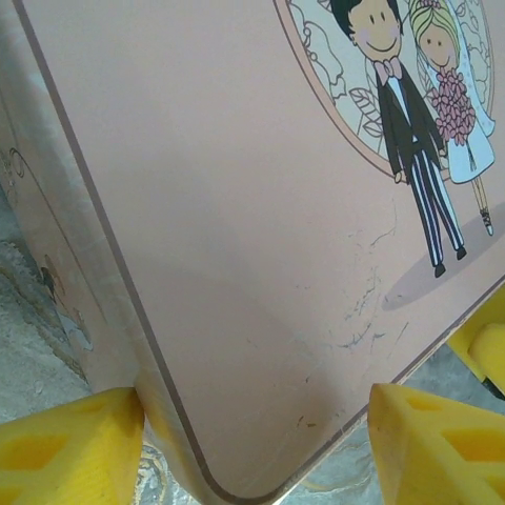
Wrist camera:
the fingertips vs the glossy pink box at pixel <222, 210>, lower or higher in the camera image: lower
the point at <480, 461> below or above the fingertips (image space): below
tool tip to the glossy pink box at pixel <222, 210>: 45 millimeters
